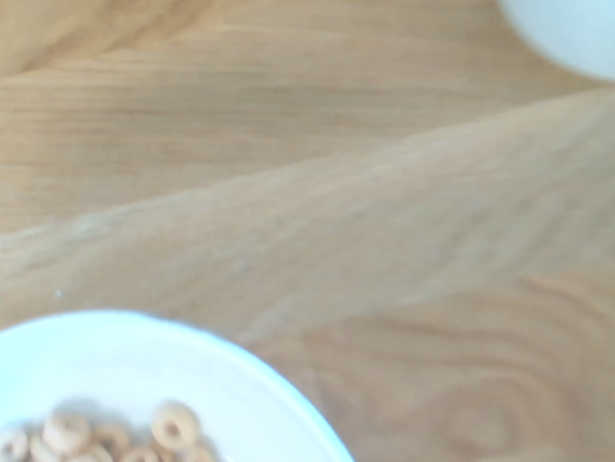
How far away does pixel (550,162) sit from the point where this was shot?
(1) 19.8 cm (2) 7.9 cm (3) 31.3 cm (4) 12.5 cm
(3)
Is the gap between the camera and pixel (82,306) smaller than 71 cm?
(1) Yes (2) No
(1)
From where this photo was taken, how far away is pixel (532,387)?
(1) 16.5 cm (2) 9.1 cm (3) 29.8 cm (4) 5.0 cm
(3)
